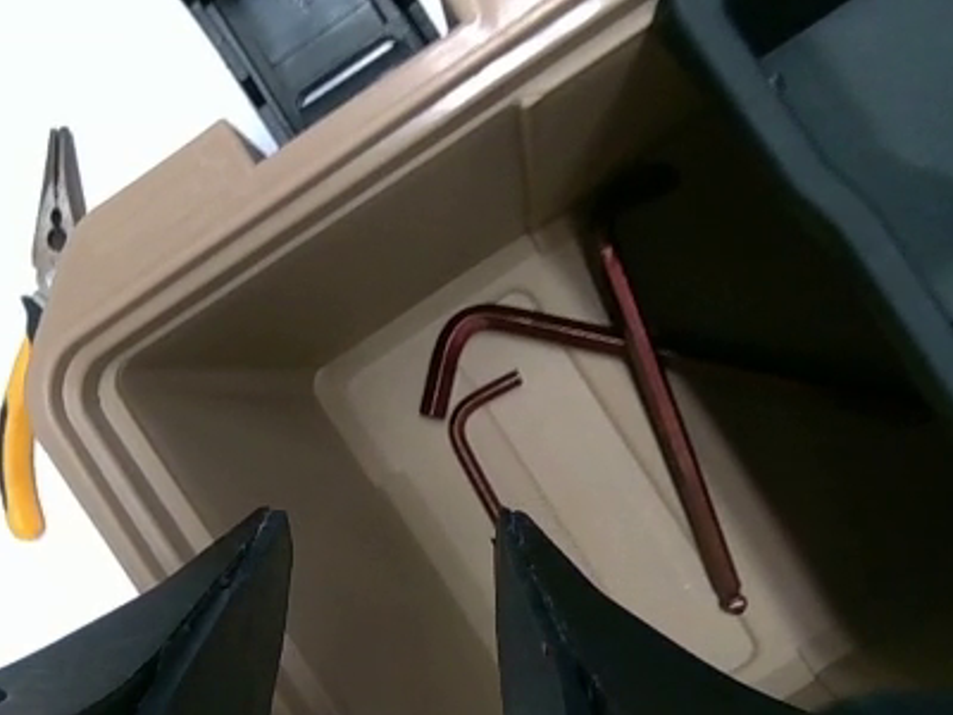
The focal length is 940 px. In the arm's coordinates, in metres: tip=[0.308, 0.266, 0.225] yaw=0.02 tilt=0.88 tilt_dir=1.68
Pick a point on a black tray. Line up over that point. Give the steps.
Black tray: at (944, 34)
Where the gripper would land: (474, 469)
Gap right in the picture ≈ 0.118 m
Gap up in the picture ≈ 0.109 m
Picture right, in the arm's axes = (cos(yaw), sin(yaw)) = (cos(0.02), sin(0.02)) = (1.000, 0.020)
Picture up, in the arm's axes = (-sin(yaw), cos(yaw)) = (-0.020, 1.000)
Move = gap right × picture right + gap up × picture up = 0.118 × (1.000, 0.020) + 0.109 × (-0.020, 1.000) = (0.116, 0.111) m
Target = tip + move = (0.308, 0.266) + (0.116, 0.111) = (0.424, 0.377) m
Distance to move = √(0.116² + 0.111²) = 0.161 m
Already lined up (within 0.02 m)? 0.161 ≥ 0.02, so no
